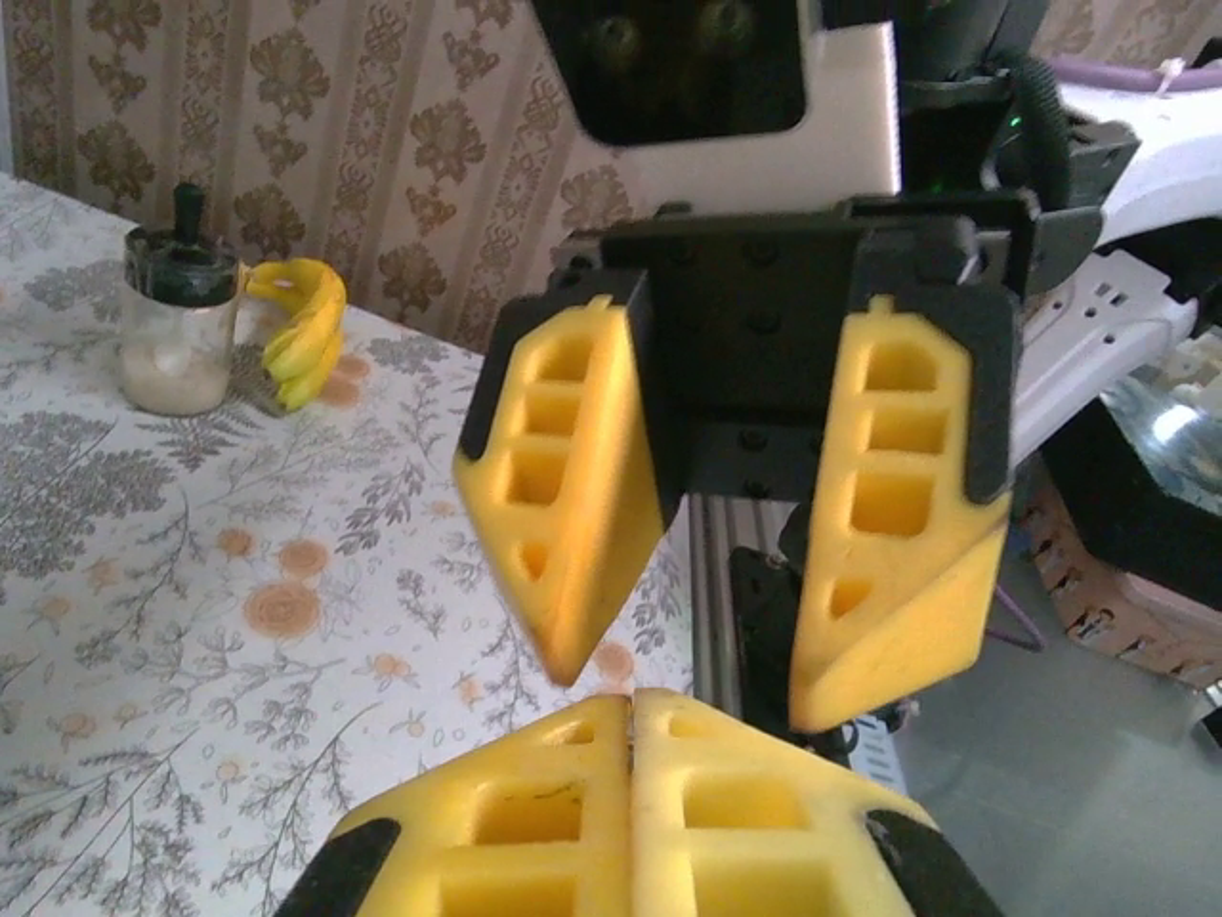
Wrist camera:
- depth at the small bottle: 439 millimeters
- the small bottle size along longest axis: 150 millimeters
